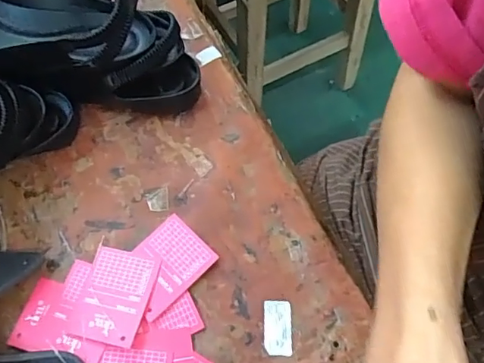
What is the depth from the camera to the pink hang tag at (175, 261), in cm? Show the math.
Edges: (145, 318), (215, 252)
True size parallel to the image plane: about 7.9 cm
Apparent size = sqrt((215 - 145)^2 + (318 - 252)^2) = 96 px
Focal length: about 500 px
Distance from the camera = focal length * true size / apparent size = 500 * 7.9 / 96 = 41.1 cm
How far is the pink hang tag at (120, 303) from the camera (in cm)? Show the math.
Edges: (132, 251), (99, 343)
True size parallel to the image plane: about 7.7 cm
Apparent size = sqrt((132 - 99)^2 + (343 - 251)^2) = 98 px
Distance from the camera = focal length * true size / apparent size = 500 * 7.7 / 98 = 39.3 cm
